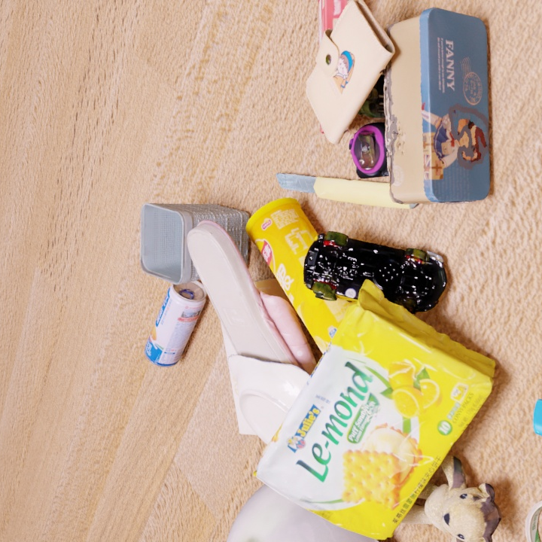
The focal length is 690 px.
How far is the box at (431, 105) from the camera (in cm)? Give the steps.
Endpoints: (434, 8), (440, 202)
Real size ≈ 17.9 cm
Apparent size = √((440 − 434)² + (202 − 8)²) = 194 px
Distance from the camera = focal length × real size ÷ apparent size = 690 × 17.9 ÷ 194 = 63.7 cm
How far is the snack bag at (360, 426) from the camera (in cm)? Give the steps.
Endpoints: (429, 326), (309, 511)
Real size ≈ 22.2 cm
Apparent size = √((429 − 309)² + (511 − 326)²) = 221 px
Distance from the camera = focal length × real size ÷ apparent size = 690 × 22.2 ÷ 221 = 69.3 cm
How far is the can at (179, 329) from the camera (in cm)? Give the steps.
Endpoints: (193, 282), (157, 365)
Real size ≈ 12.9 cm
Apparent size = √((193 − 157)² + (365 − 282)²) = 90 px
Distance from the camera = focal length × real size ÷ apparent size = 690 × 12.9 ÷ 90 = 98.9 cm
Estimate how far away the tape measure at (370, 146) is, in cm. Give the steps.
Endpoints: (367, 123), (370, 177)
Real size ≈ 5.6 cm
Apparent size = √((370 − 367)² + (177 − 123)²) = 54 px
Distance from the camera = focal length × real size ÷ apparent size = 690 × 5.6 ÷ 54 = 71.6 cm
